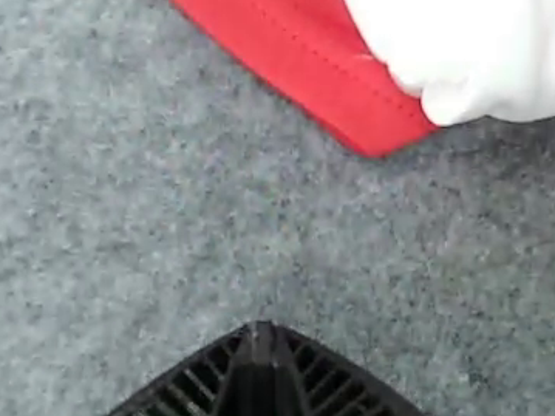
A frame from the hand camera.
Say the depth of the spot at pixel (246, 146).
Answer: approximately 14 centimetres
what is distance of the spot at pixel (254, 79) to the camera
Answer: approximately 14 centimetres
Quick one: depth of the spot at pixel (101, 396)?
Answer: approximately 13 centimetres
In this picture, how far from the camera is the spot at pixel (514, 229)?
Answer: approximately 13 centimetres
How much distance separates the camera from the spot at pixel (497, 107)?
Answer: approximately 12 centimetres
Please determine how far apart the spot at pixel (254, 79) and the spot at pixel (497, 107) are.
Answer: approximately 5 centimetres
